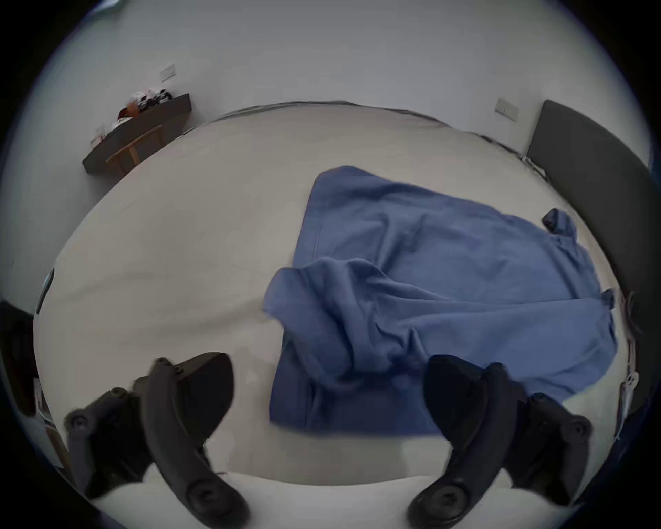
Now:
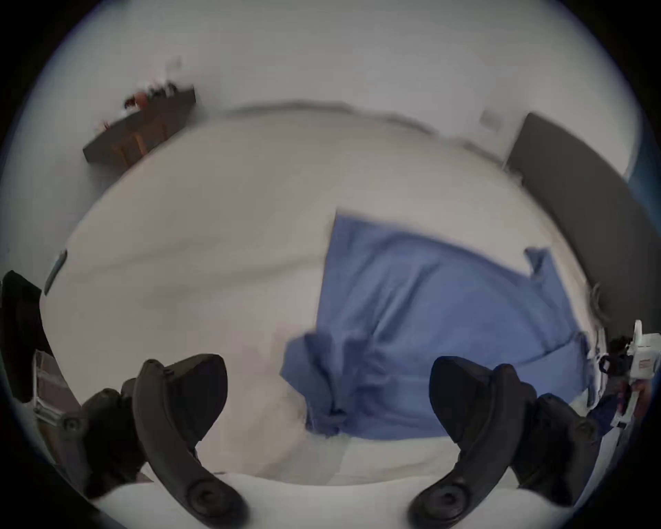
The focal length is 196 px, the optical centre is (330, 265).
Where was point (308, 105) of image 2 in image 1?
[306, 100]
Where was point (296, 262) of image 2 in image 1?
[236, 307]
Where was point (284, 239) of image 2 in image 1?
[227, 268]
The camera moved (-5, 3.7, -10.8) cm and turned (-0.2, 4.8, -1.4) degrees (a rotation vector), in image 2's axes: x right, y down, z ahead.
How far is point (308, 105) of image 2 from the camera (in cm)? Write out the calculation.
Match in image 1: (306, 100)
Lens distortion: too large to triangulate
Depth by eye ~ 93.4 cm
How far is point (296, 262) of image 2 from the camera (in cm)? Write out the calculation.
Match in image 1: (236, 307)
Lens distortion: too large to triangulate
Depth by eye ~ 25.4 cm
